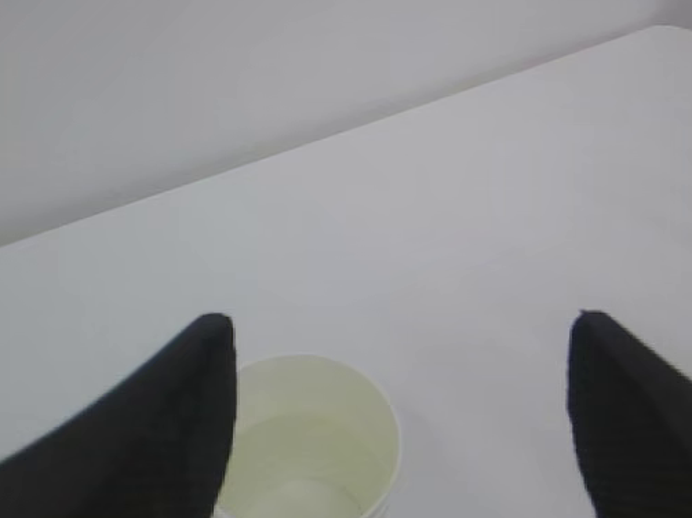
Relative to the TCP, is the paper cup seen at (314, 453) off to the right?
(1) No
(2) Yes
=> 1
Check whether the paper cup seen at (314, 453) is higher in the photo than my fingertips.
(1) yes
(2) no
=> 2
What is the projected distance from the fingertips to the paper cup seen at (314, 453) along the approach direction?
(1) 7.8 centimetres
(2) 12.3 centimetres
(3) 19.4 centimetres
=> 2
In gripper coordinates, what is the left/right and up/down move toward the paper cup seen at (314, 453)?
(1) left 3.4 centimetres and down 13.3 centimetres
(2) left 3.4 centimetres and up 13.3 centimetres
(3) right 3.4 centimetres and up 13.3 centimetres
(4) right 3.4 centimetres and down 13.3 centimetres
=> 1
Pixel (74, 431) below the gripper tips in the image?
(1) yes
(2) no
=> 1
